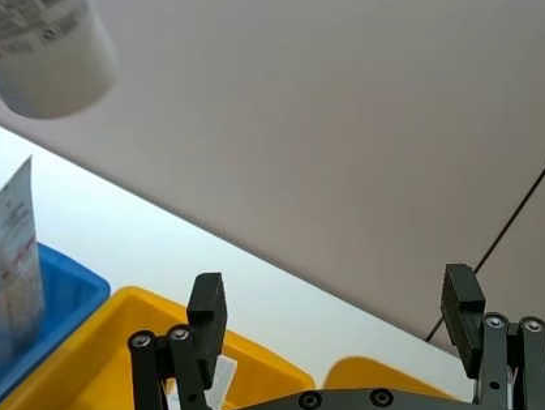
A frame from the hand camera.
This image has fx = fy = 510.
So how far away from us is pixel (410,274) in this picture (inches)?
about 21 in

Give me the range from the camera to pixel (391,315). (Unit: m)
about 0.58 m

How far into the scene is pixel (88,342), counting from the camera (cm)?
about 38 cm

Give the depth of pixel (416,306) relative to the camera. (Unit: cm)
about 56 cm

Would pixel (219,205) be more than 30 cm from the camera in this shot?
yes

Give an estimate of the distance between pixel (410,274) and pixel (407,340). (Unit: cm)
about 8 cm

